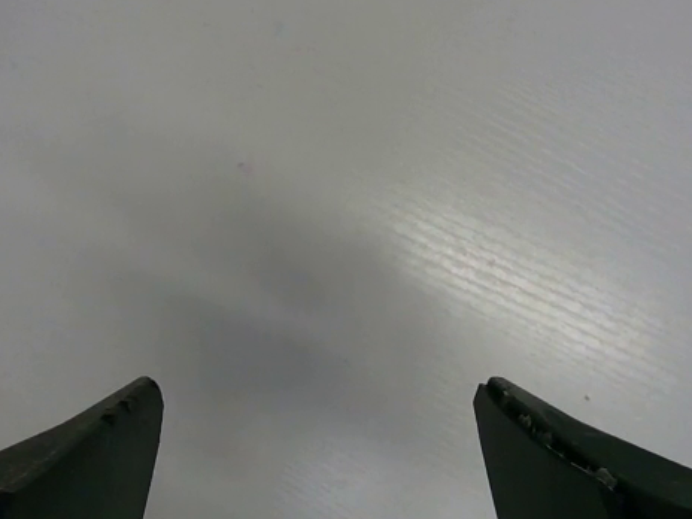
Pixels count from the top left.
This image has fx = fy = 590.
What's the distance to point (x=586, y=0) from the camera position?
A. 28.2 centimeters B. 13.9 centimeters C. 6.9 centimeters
A

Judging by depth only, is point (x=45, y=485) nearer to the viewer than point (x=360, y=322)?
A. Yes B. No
A

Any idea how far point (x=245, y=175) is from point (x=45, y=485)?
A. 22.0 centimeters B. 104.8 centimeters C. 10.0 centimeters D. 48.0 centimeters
A

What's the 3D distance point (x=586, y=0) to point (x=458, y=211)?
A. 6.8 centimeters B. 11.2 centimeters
B

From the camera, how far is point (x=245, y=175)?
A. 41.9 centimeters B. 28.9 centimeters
B

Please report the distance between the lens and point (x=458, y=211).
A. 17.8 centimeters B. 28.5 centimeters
B

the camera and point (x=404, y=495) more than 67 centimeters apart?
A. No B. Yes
A

